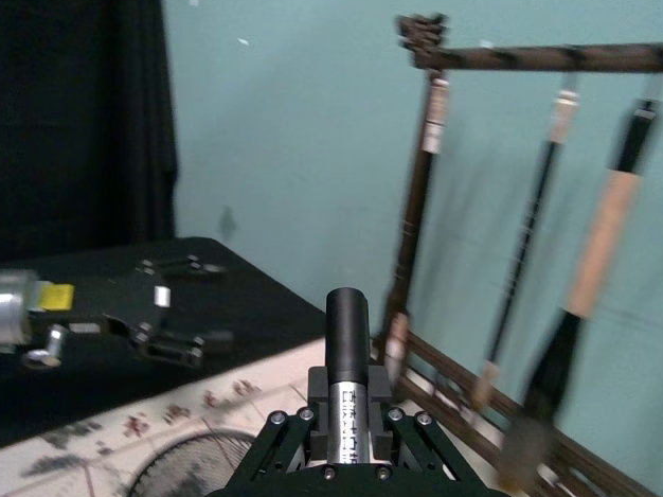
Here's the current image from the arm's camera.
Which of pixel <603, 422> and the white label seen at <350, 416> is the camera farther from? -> pixel <603, 422>
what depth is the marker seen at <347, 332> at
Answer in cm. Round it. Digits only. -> 17
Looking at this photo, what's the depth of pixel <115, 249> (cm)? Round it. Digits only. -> 73
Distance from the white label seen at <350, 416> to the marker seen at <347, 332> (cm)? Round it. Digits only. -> 3
